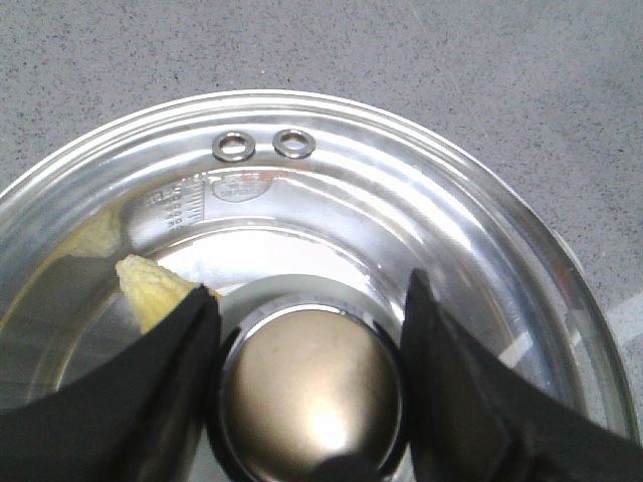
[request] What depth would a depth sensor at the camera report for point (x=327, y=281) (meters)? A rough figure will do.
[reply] roughly 0.21m
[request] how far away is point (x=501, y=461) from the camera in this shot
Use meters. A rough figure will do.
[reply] roughly 0.07m
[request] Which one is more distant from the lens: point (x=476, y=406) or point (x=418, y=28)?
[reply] point (x=418, y=28)
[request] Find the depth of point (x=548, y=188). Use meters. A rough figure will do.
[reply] roughly 0.41m
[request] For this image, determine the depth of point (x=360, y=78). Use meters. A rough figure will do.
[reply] roughly 0.41m
